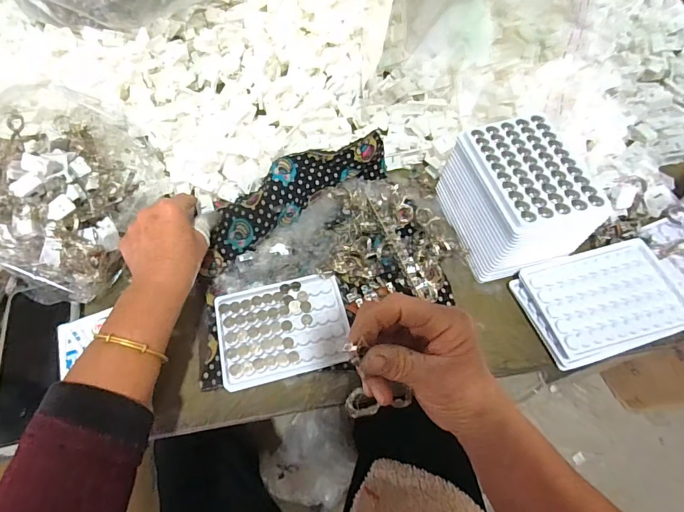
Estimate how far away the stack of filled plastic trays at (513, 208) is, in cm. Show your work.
Endpoints: (487, 124), (551, 258)
True span ≈ 15.5 cm
Span in the image = √((551 - 487)² + (258 - 124)²) = 148 px
Focal length ≈ 400 px
Depth = focal length · true span / span in the image = 400 · 15.5 / 148 = 41.9 cm
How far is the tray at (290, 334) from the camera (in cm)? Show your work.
Endpoints: (218, 346), (346, 316)
True span ≈ 13.4 cm
Span in the image = √((346 - 218)² + (346 - 316)²) = 131 px
Depth = focal length · true span / span in the image = 400 · 13.4 / 131 = 40.9 cm
